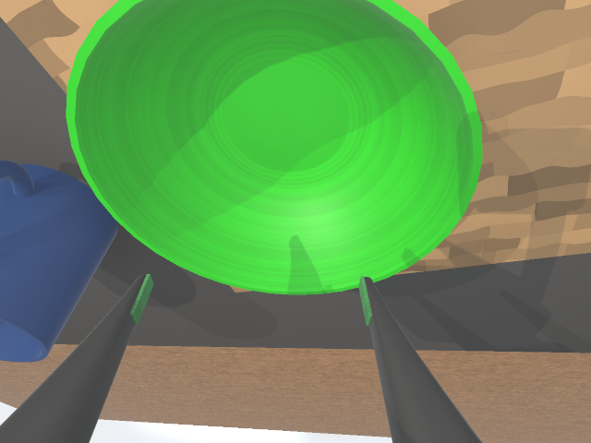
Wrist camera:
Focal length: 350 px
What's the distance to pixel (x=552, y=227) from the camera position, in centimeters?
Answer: about 22.6cm
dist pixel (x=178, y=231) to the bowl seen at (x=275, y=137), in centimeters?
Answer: about 7.4cm
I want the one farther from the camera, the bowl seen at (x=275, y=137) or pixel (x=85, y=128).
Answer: the bowl seen at (x=275, y=137)
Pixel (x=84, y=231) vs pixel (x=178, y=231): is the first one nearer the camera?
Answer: nope
